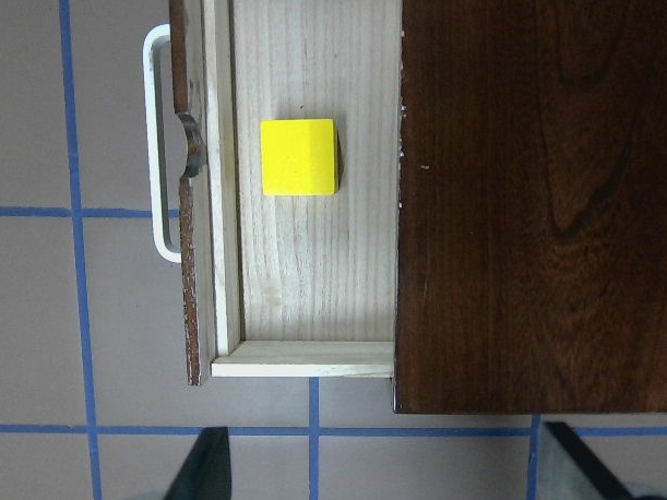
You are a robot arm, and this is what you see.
Nearer to camera: the spot at pixel (266, 360), or the spot at pixel (324, 433)?
the spot at pixel (266, 360)
Judge whether the spot at pixel (368, 143) lies more than 30 centimetres away from the camera.
yes
What's the distance from my viewpoint to the spot at pixel (141, 402) (centimetres)? A rough figure will do. Write numbers in words.
fifty-five centimetres
